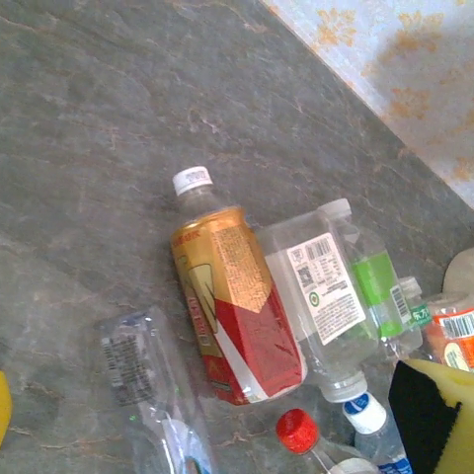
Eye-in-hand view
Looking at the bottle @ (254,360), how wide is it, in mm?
66
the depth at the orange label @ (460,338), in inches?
16.2
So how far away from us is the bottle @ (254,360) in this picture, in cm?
26.9
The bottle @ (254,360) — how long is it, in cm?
17.9
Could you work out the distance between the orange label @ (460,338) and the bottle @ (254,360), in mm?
282
